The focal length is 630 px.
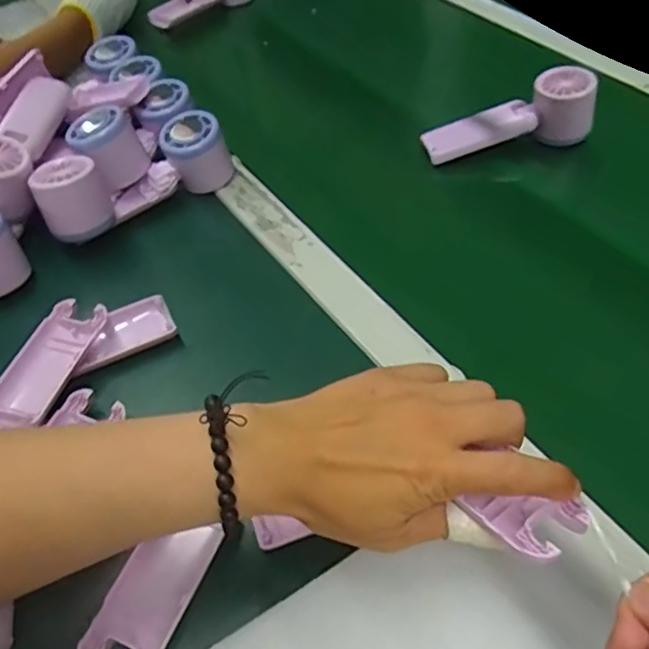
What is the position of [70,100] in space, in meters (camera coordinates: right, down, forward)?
(-0.247, -0.217, 0.609)

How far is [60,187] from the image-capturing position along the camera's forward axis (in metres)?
0.505

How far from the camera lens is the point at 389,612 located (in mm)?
330

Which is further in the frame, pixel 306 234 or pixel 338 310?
pixel 306 234

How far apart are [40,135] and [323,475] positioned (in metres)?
0.447

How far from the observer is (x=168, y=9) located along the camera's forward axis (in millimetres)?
827

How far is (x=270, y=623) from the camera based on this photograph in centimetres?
33.0

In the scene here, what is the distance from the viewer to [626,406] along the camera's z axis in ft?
2.241

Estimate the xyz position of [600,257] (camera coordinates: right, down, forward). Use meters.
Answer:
(0.304, -0.074, 0.691)

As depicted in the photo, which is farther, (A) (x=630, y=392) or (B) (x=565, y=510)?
(A) (x=630, y=392)

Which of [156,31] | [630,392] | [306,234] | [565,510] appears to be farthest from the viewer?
[156,31]

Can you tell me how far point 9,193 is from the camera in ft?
1.684

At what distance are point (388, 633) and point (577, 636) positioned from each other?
0.308ft

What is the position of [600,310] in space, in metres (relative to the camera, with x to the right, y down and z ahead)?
(0.306, -0.016, 0.696)

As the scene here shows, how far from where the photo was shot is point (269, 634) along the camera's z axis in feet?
1.071

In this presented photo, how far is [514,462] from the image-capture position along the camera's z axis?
0.889 feet

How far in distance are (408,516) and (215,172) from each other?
39.6cm

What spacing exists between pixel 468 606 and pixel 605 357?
45.1cm

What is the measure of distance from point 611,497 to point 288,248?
1.490ft

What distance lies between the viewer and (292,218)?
564 mm

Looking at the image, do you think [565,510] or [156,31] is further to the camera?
[156,31]

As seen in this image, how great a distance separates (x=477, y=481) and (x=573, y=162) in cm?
49.2

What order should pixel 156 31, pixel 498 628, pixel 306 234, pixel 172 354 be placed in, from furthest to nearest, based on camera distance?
pixel 156 31, pixel 306 234, pixel 172 354, pixel 498 628
